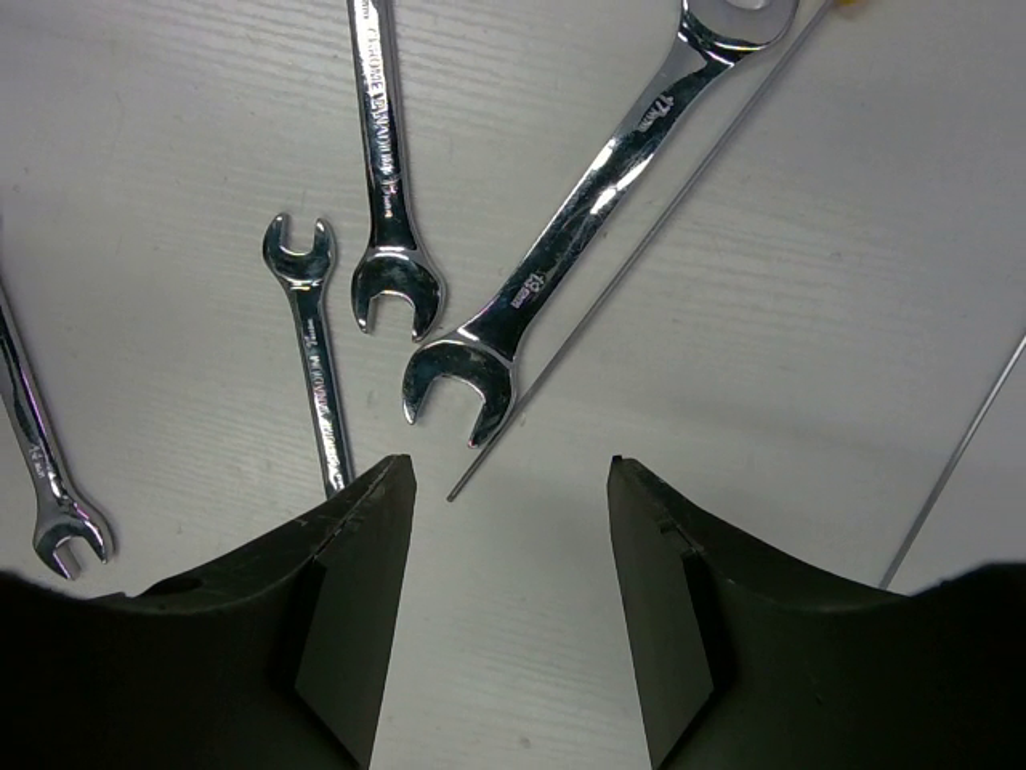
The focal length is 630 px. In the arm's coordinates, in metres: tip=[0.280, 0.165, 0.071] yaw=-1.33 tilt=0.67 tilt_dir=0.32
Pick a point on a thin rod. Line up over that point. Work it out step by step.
Thin rod: pixel (642, 247)
Where the gripper would land: (523, 405)
Offset right in the image ≈ 0.039 m
Offset up in the image ≈ 0.052 m
Image right, in the arm's axes = (cos(yaw), sin(yaw)) = (cos(-1.33), sin(-1.33)) = (0.238, -0.971)
Image up, in the arm's axes = (-sin(yaw), cos(yaw)) = (0.971, 0.238)
Move = offset right × image right + offset up × image up = 0.039 × (0.238, -0.971) + 0.052 × (0.971, 0.238) = (0.060, -0.025) m
New position = tip + move = (0.280, 0.165) + (0.060, -0.025) = (0.340, 0.140) m
Distance to move = √(0.060² + (-0.025)²) = 0.065 m
Lined up already (within 0.02 m)? 0.065 ≥ 0.02, so no
